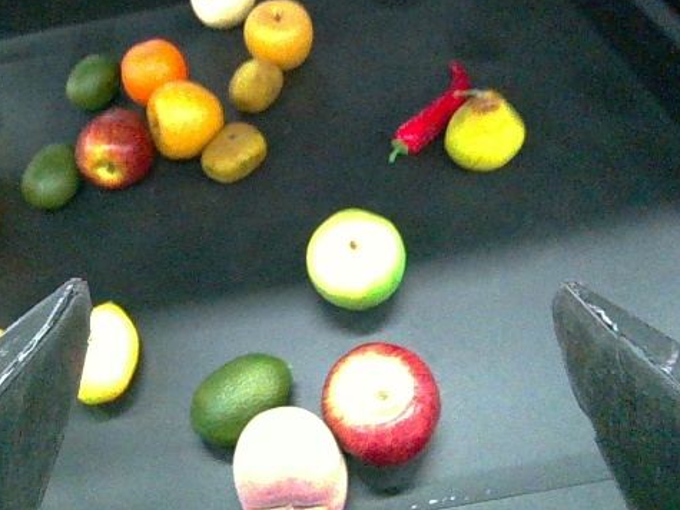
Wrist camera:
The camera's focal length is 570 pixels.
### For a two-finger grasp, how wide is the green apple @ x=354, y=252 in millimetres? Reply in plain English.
Close to 81 millimetres.

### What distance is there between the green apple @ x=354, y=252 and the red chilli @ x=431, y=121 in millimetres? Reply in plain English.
204 millimetres or so.

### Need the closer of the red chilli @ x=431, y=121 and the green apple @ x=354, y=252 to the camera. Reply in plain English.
The closer one is the green apple.

